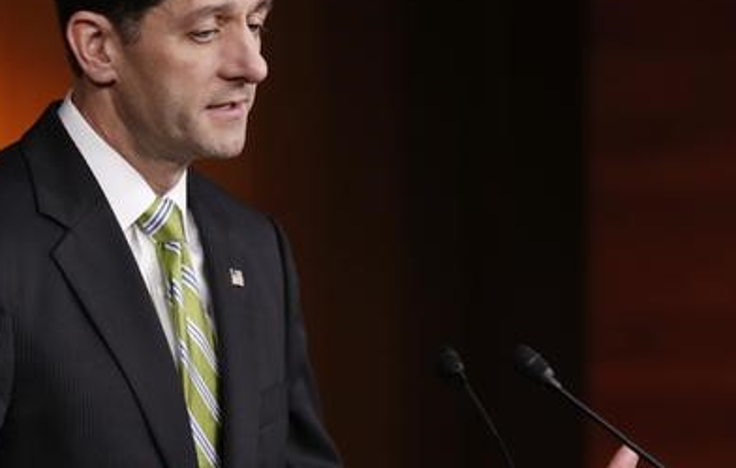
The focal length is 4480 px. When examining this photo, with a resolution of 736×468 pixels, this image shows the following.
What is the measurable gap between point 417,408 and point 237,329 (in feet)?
21.3

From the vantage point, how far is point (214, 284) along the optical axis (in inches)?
214

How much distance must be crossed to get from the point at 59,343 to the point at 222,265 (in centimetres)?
50

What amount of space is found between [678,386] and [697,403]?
0.21 feet

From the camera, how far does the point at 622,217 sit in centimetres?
1072

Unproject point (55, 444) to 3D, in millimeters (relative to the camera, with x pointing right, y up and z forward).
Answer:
(-349, -235, 4990)

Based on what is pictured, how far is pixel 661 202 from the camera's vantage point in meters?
10.6

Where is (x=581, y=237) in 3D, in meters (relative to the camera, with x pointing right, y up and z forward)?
(0.57, -0.01, 11.94)

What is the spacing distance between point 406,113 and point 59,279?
6832mm

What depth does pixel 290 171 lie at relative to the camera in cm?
1162

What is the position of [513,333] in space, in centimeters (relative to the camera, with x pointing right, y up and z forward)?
(39, -26, 1191)

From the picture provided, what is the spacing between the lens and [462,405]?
1181 centimetres

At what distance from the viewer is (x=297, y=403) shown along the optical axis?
226 inches

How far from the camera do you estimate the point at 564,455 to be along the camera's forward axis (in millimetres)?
11773

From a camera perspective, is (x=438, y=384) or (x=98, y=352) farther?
(x=438, y=384)

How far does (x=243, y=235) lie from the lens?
5.67 m

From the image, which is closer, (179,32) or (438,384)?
(179,32)

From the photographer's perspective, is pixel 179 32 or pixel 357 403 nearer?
pixel 179 32

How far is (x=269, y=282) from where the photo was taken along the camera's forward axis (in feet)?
18.6

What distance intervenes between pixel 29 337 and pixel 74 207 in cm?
26

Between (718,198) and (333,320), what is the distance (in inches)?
60.9
